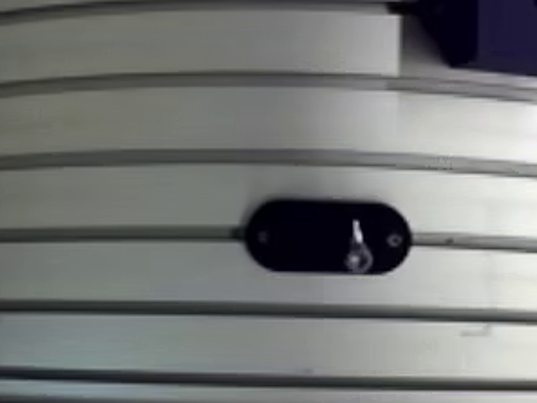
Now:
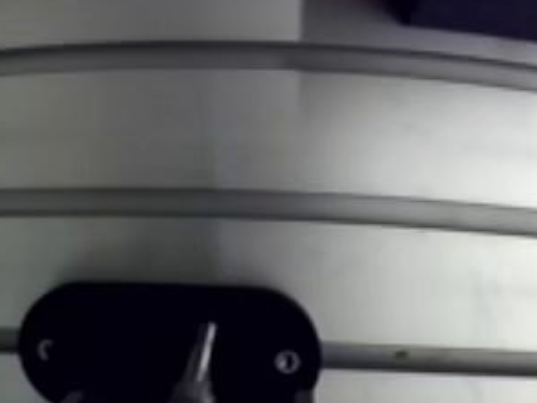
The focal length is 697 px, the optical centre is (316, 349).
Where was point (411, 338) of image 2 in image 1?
[455, 231]
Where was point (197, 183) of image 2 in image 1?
[345, 148]
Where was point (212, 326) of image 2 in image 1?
[356, 221]
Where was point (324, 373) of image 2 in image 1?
[411, 248]
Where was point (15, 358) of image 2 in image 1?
[241, 243]
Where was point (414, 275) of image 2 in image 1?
[457, 197]
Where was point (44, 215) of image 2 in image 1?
[258, 164]
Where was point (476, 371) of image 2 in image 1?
[489, 248]
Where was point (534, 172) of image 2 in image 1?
[517, 143]
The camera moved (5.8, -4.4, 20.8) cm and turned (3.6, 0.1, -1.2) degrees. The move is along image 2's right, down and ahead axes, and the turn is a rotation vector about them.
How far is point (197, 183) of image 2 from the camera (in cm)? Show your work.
In image 1: (345, 148)
Lens distortion: too large to triangulate
Depth by eye ≈ 22.0 cm
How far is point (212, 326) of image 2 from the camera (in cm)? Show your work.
In image 1: (356, 221)
Lens distortion: small
Corrected for the turn = (356, 221) rotated by (-3.6, -0.1, 1.2) degrees = (357, 267)
Parallax in x = 357 − 212 = 145 px
Pixels from centre = 357 − 316 = 41 px
Depth = (focal length × move right − pixels from centre × move ahead) ÷ parallax = (697 × 5.8 − 41 × 20.8) ÷ 145 = (4042.6 − 852.8) ÷ 145 = 3189.8 ÷ 145 = 22.0 cm
